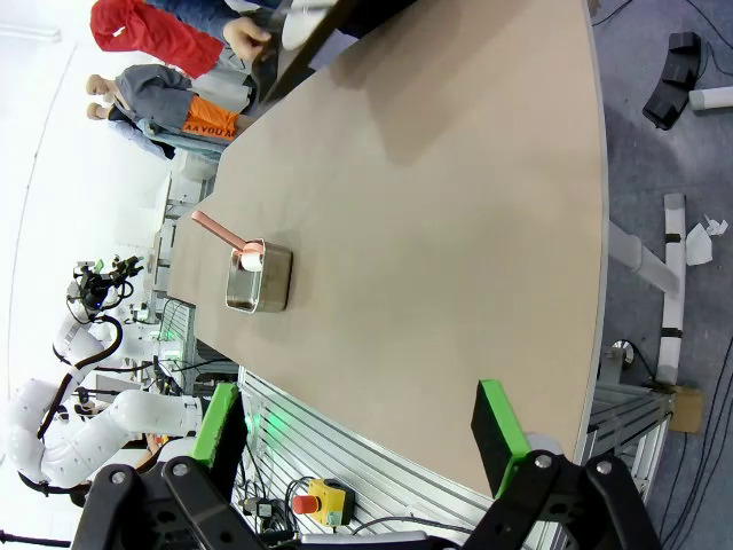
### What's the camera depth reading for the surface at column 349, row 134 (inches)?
roughly 23.6 in

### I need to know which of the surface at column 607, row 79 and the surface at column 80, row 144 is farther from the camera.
the surface at column 80, row 144

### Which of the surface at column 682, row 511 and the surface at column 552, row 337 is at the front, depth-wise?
the surface at column 552, row 337

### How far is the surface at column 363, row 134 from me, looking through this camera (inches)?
roughly 22.4 in

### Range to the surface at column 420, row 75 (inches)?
roughly 18.9 in

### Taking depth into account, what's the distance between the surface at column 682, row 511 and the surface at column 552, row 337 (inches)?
roughly 39.0 in

